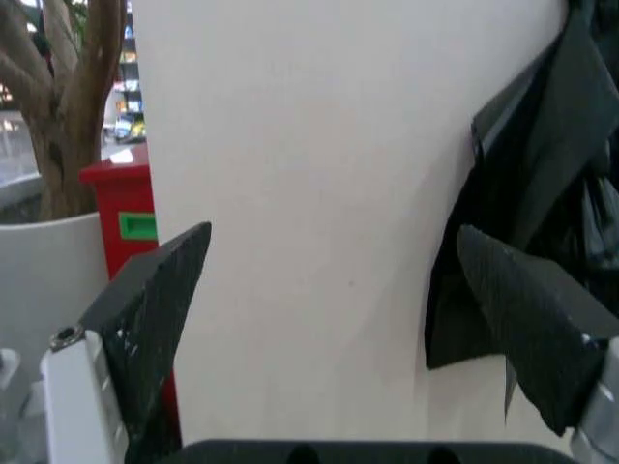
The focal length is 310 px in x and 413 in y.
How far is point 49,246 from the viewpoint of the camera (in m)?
0.58

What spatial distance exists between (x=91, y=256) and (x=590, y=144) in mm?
777

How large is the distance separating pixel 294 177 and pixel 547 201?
293 millimetres

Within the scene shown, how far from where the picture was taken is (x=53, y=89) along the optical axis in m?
0.68

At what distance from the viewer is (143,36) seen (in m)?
0.36

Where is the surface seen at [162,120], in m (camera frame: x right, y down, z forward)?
(-0.180, -0.104, 0.388)

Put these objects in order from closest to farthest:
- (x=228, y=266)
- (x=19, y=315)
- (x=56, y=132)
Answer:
(x=228, y=266) < (x=19, y=315) < (x=56, y=132)

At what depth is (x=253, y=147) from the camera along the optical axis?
1.313 feet

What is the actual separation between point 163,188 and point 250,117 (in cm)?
13.6

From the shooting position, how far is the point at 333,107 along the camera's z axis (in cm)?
39.0

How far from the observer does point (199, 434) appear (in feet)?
1.71

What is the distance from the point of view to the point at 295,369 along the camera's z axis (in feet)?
1.62

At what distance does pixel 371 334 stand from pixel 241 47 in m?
0.35

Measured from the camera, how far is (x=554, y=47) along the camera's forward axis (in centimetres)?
34.9

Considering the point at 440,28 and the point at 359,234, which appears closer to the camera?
the point at 440,28

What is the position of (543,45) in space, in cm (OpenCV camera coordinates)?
(28.6, -16.9, 37.8)

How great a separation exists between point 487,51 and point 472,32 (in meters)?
0.03

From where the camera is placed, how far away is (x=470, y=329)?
43.5cm

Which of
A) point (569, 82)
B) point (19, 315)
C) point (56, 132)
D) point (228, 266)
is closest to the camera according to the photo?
point (569, 82)

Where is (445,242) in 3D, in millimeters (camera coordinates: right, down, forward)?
(181, 10, 410)

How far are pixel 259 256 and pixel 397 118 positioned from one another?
0.751ft

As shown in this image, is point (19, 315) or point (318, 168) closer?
point (318, 168)

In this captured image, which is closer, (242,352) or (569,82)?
(569,82)
